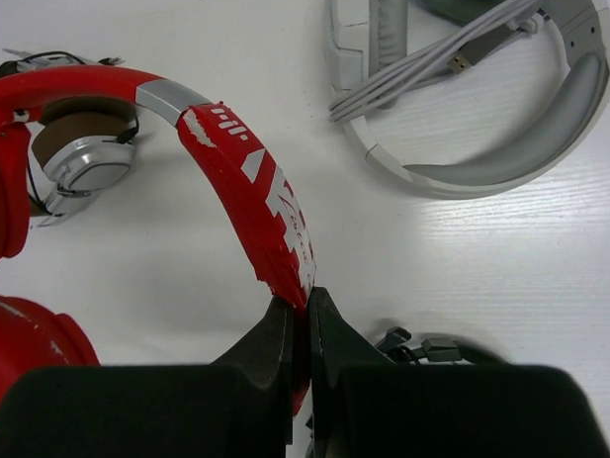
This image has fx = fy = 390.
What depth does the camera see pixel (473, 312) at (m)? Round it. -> 0.32 m
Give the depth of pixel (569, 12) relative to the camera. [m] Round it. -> 0.26 m
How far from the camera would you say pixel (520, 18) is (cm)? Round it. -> 25 cm
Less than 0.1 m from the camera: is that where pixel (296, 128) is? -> No
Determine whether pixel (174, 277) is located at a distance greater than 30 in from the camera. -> No
